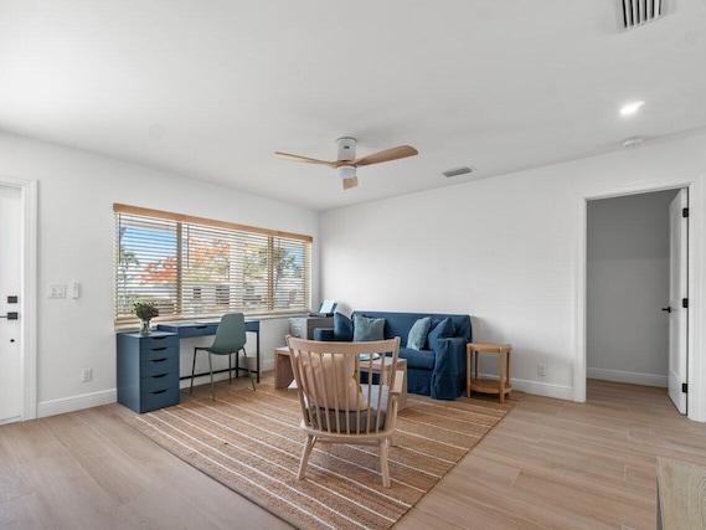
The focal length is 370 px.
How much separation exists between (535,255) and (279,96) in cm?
332

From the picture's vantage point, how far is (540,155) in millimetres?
3972

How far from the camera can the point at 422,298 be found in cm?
527

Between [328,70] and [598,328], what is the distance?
481 centimetres

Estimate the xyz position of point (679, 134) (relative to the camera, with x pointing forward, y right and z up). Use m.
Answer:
(3.44, 2.95, 1.18)

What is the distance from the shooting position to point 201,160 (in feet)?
13.3

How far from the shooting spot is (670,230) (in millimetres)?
4225

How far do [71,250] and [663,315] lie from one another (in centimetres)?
671

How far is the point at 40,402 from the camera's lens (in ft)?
11.2

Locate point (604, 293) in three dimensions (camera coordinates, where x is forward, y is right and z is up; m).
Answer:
(5.03, 3.34, -0.38)

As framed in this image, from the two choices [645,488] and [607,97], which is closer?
[645,488]

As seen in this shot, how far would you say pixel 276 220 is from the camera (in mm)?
5837

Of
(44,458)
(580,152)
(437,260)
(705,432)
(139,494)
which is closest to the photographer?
(139,494)

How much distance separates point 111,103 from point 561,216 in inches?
174

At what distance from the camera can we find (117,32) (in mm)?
2027

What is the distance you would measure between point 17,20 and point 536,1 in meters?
2.64

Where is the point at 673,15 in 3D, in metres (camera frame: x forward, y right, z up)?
(1.95, 1.64, 1.28)

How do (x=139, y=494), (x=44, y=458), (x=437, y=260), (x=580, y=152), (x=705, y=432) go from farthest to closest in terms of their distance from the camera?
(x=437, y=260)
(x=580, y=152)
(x=705, y=432)
(x=44, y=458)
(x=139, y=494)

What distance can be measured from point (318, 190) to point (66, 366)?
3.46 meters

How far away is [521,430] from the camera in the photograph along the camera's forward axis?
3.23 metres

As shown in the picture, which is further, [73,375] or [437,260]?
[437,260]

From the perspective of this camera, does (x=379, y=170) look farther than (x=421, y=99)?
Yes

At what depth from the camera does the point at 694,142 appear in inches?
138
